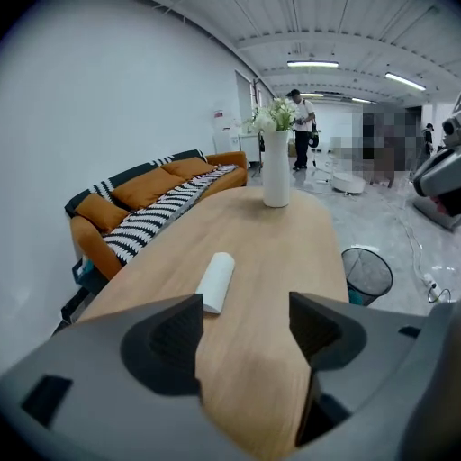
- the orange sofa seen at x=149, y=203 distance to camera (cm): 79.4
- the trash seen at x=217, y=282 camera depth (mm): 212
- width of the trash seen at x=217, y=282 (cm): 4.5
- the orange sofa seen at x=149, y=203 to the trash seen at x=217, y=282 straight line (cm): 88.9
